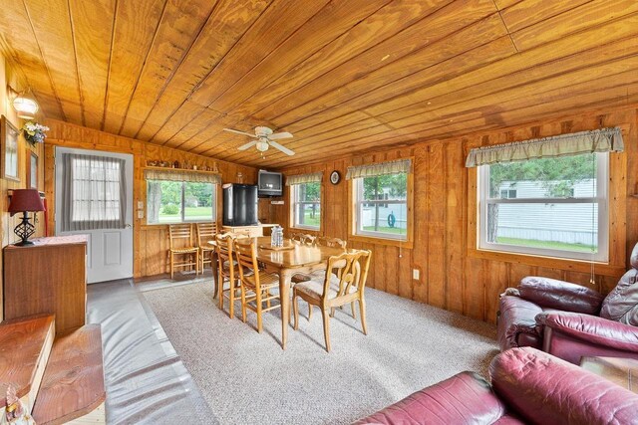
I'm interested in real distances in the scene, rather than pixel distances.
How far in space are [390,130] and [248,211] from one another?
3.34 m

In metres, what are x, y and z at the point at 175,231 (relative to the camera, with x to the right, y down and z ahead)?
(-2.61, 0.35, 5.00)

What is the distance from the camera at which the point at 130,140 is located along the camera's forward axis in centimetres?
458

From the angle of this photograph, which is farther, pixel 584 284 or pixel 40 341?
pixel 584 284

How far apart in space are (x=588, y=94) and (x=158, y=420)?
3.59 m

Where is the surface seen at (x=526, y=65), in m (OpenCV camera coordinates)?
(1.29, -0.92, 1.70)

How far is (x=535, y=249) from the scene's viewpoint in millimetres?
2709

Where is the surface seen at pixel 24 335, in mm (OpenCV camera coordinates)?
(-2025, 850, 1881)

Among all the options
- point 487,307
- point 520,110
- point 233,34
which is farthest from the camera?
point 487,307

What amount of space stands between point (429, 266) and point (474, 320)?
75 centimetres

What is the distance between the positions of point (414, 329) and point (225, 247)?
87.0 inches

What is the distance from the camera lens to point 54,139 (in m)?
3.96

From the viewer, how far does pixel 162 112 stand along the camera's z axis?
309 centimetres

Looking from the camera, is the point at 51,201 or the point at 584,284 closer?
the point at 584,284

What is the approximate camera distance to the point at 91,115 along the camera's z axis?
3.58 meters

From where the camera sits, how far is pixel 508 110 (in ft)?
7.75

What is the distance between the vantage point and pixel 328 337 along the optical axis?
2348mm

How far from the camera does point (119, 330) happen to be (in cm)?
270

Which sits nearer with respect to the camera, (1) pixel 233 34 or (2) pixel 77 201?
(1) pixel 233 34

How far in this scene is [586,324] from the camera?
4.87 ft

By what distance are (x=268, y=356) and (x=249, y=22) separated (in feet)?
7.81

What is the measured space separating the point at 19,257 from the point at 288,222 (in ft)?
13.4

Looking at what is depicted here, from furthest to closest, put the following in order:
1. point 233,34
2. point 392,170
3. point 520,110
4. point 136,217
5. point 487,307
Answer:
point 136,217, point 392,170, point 487,307, point 520,110, point 233,34
